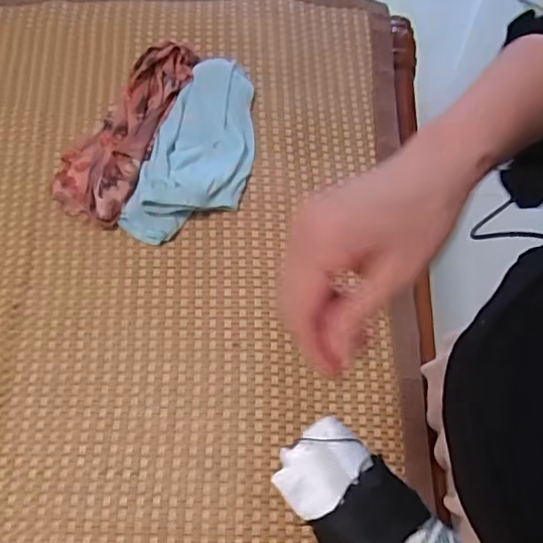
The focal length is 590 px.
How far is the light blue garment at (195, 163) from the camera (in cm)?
81.7
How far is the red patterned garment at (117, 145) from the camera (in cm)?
82.4
